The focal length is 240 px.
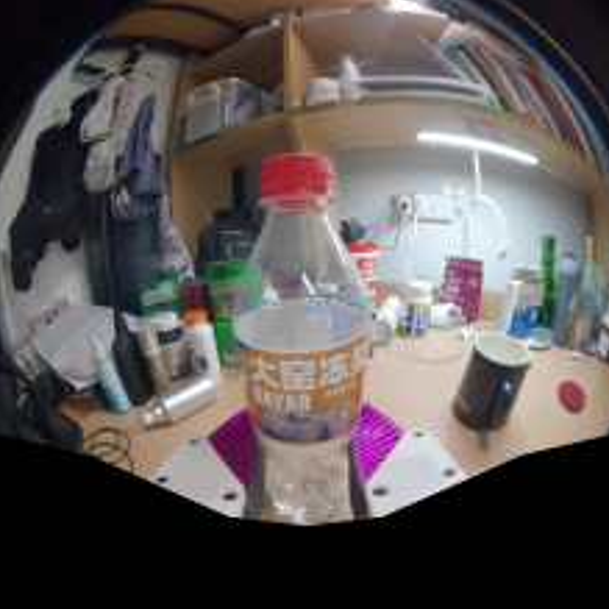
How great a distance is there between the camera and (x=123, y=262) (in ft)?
1.489

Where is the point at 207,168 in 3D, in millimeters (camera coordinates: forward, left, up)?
(641, 312, 435)

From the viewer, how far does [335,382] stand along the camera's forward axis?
3.27 inches

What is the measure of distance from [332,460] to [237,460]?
0.046 metres

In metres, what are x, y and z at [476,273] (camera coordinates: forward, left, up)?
(0.460, -0.403, 0.072)

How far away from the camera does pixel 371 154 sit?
63.2cm

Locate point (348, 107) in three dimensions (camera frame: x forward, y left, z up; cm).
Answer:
(32.1, -7.9, 35.6)

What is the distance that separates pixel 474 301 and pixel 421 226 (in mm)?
290

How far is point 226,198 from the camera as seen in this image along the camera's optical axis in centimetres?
74.5

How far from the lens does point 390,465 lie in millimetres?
70

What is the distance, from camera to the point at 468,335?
1.453 feet

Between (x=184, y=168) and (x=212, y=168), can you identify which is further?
(x=212, y=168)

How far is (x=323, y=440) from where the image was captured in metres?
0.090

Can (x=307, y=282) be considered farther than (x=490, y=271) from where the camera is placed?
No

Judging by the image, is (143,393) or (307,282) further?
(143,393)

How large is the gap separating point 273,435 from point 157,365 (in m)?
0.288

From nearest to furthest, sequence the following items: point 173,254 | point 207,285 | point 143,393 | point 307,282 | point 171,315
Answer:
point 307,282
point 143,393
point 171,315
point 207,285
point 173,254

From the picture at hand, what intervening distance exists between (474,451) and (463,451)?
1.6 cm

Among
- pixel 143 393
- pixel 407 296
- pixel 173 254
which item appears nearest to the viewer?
pixel 143 393

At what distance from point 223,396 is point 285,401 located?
0.293 m

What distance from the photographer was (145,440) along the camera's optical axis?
22.2cm

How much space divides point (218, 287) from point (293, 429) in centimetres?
32.3

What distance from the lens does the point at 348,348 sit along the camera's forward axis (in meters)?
0.082
